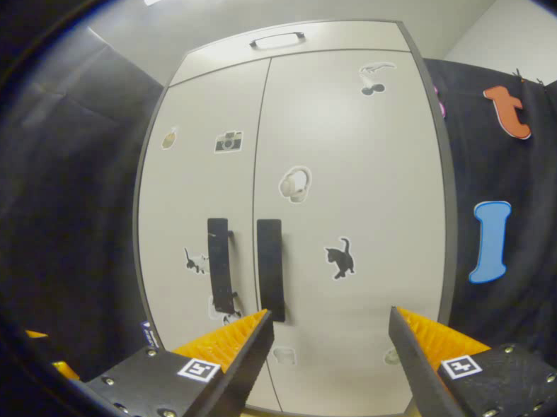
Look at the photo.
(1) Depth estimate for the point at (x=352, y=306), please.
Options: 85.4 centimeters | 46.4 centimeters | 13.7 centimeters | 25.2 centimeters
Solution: 25.2 centimeters
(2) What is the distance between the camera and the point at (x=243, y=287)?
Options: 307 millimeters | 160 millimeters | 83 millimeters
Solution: 307 millimeters
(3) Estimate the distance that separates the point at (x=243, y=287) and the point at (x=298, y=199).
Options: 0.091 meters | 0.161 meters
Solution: 0.161 meters
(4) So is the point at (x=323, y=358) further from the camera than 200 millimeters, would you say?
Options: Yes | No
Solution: Yes
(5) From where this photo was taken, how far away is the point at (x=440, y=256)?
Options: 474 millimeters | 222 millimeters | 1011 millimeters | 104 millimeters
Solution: 222 millimeters
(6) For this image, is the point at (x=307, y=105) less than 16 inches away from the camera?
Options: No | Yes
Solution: Yes
